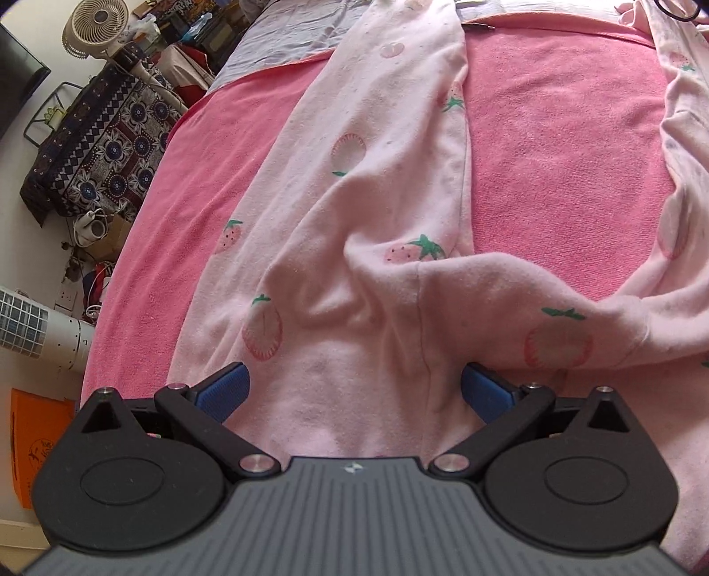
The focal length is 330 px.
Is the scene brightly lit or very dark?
Brightly lit
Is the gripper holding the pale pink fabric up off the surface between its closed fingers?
No, the gripper's fingers are wide apart and not closed on the fabric.
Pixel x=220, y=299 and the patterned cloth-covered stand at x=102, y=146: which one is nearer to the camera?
pixel x=220, y=299
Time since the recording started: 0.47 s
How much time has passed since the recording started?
0.47 s have passed since the recording started.
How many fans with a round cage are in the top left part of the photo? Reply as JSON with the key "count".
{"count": 1}
